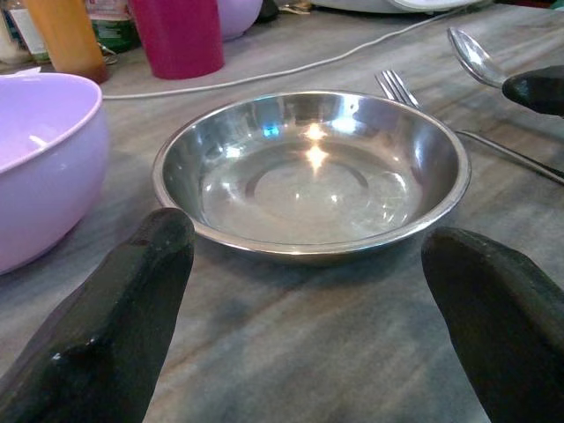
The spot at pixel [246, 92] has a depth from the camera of 34 centimeters.
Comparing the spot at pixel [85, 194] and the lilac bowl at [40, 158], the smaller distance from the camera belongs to the lilac bowl at [40, 158].
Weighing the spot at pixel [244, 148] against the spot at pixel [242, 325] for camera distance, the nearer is the spot at pixel [242, 325].
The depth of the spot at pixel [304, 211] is 19 centimeters.
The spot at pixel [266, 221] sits 19 centimeters from the camera.
